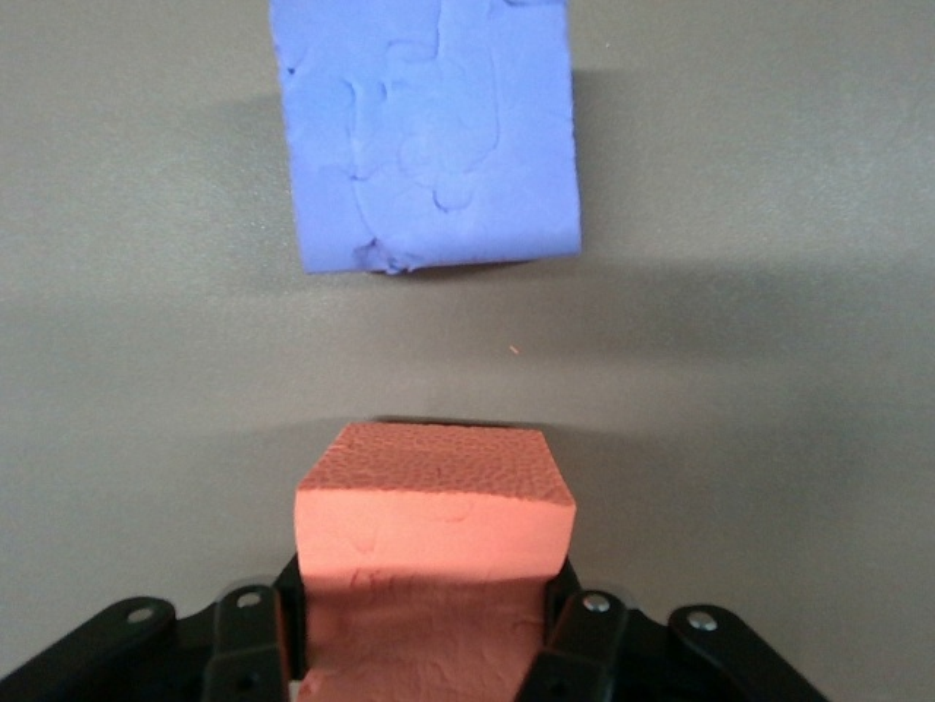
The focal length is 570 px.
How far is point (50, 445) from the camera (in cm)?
19.8
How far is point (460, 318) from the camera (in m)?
0.185
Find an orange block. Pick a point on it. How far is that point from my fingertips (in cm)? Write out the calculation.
Where the fingertips would meet: at (436, 571), depth: about 16.4 cm
Orange block: at (433, 530), depth: about 12.5 cm
Forward = object depth - fingertip depth = 12.5 - 16.4 = -3.9 cm
Right of the fingertips: about 0.2 cm
Down from the fingertips: about -2.4 cm
Straight-line distance = sqrt(forward^2 + right^2 + down^2) = sqrt((-3.9)^2 + 0.2^2 + (-2.4)^2) = 4.6 cm
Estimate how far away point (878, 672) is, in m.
0.199
